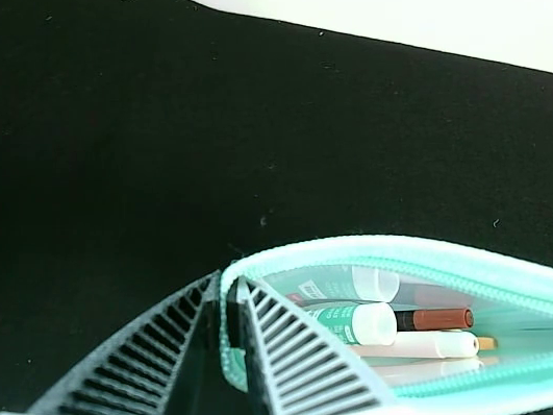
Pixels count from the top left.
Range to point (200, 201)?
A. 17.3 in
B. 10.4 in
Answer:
B. 10.4 in
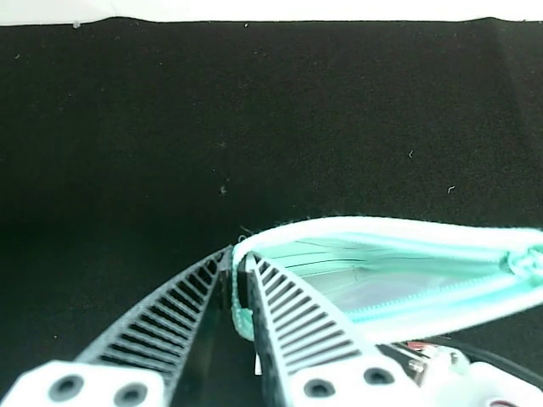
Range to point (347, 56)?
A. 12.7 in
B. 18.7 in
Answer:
A. 12.7 in
